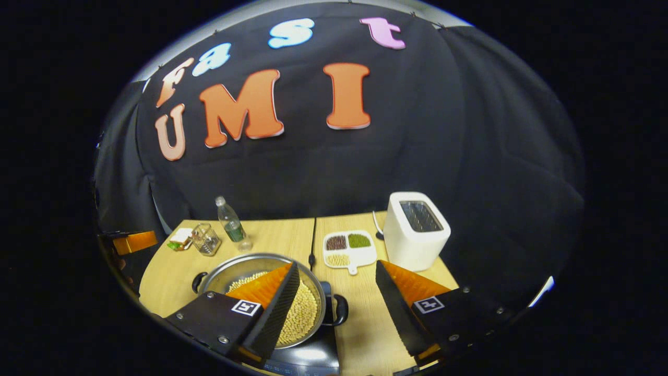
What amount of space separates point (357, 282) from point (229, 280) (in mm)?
306

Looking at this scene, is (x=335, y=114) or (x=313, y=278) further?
(x=335, y=114)

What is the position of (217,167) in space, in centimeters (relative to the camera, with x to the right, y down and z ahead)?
(-47.5, -11.3, 54.6)

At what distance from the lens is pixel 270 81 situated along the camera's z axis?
1.255 feet

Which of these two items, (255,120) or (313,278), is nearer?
(313,278)

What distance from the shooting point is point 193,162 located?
513 mm

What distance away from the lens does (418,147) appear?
568 millimetres

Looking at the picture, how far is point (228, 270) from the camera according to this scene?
27.4cm

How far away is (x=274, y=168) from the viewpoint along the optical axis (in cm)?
58.1

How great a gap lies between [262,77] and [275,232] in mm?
593

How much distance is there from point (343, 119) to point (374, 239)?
0.441 metres

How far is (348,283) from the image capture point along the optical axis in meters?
0.354

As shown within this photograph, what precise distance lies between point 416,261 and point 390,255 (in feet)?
0.266

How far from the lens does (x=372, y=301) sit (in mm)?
298

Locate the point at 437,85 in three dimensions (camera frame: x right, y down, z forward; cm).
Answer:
(38.4, -45.3, 41.5)

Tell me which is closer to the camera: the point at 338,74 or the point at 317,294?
the point at 317,294

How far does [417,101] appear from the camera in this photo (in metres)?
0.462

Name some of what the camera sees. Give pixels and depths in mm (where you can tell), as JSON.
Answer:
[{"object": "white divided dish", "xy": [348, 248], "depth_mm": 445}, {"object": "sandwich", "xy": [180, 239]}, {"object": "white toaster", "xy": [418, 230]}, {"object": "pot", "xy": [238, 271], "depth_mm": 291}, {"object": "plastic bottle", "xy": [230, 223], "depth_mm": 376}, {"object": "induction cooktop", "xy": [307, 355]}]
